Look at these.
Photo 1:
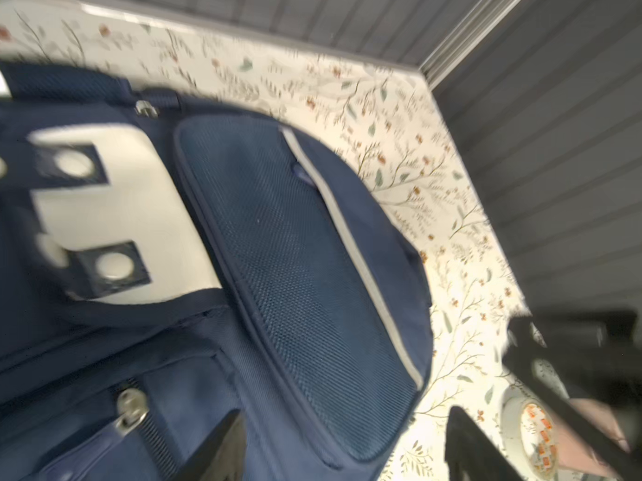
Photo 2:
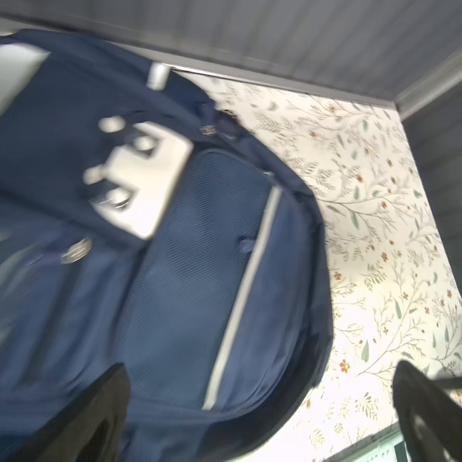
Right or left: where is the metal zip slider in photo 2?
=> left
